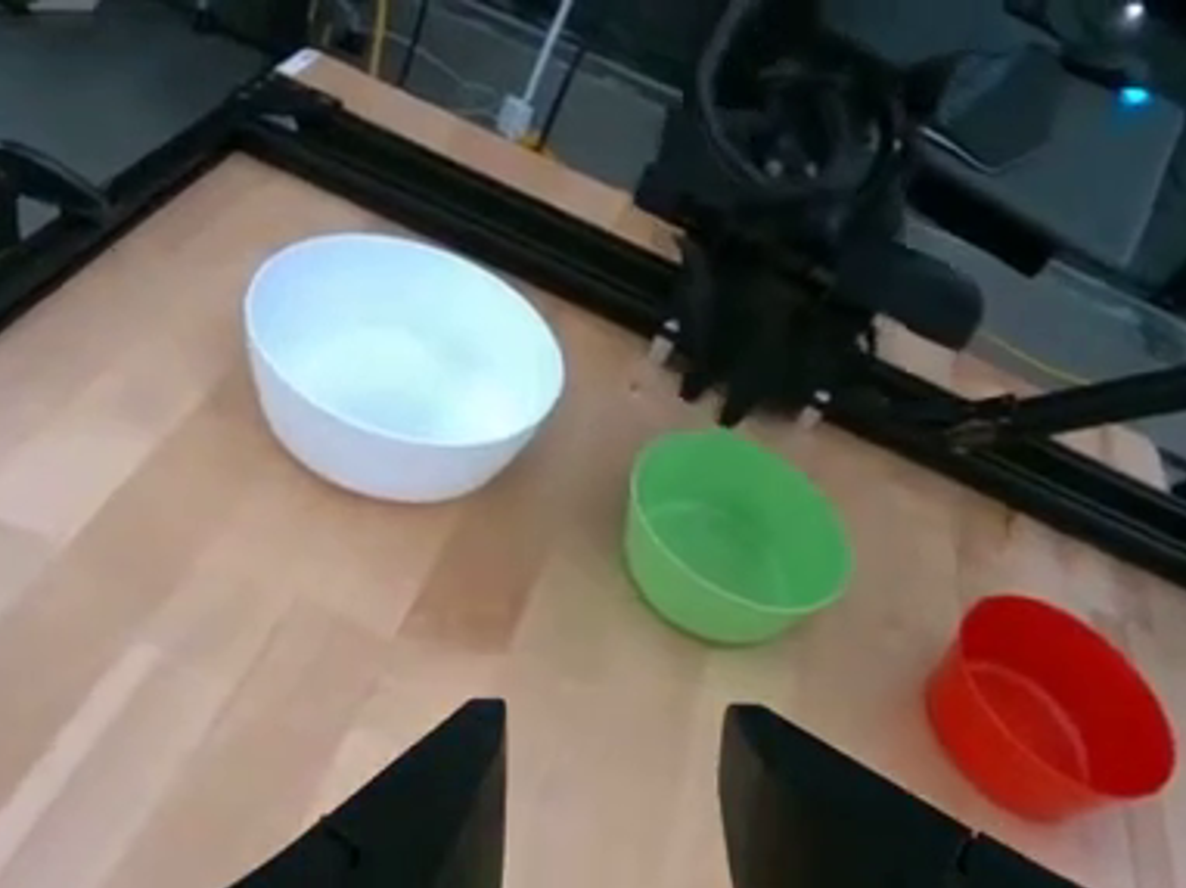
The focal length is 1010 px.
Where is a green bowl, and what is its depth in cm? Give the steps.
Position in the image: (740, 560)
Edges: (630, 493), (836, 595)
Size in pixels = √((836 - 630)² + (595 - 493)²) = 230 px
Real size ≈ 11.7 cm
Depth = focal length · real size / size in pixels = 1010 · 11.7 / 230 = 51.4 cm
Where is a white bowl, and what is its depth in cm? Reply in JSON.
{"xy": [402, 352], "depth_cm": 55.1}
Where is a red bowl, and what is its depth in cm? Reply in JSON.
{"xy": [1050, 724], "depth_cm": 54.1}
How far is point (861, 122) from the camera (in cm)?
42.2
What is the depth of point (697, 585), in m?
0.48
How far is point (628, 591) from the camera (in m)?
0.51
